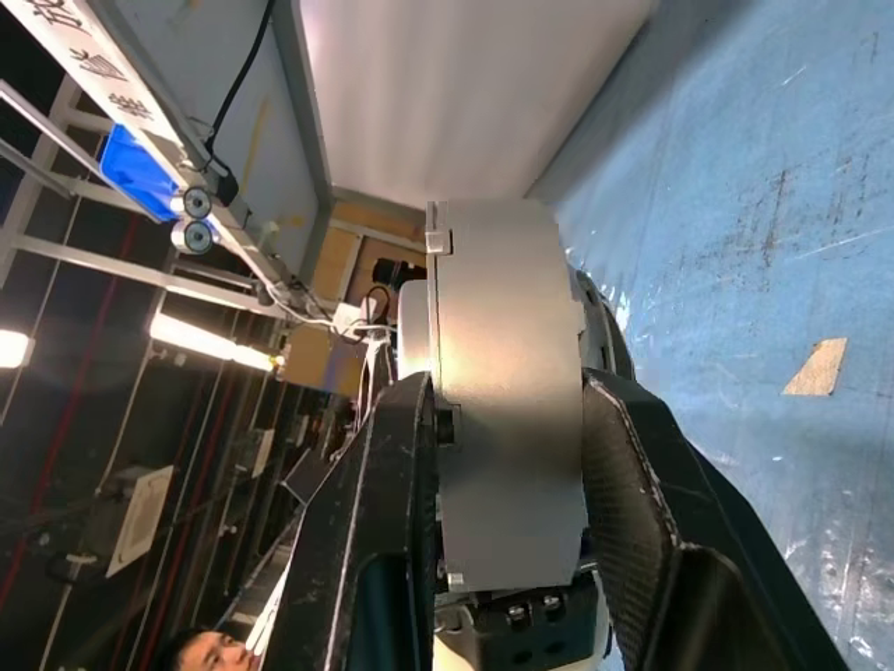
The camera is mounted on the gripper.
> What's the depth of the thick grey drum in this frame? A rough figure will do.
9 centimetres.
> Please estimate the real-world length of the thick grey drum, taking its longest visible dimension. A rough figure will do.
7 centimetres.
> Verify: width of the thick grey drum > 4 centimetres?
No.
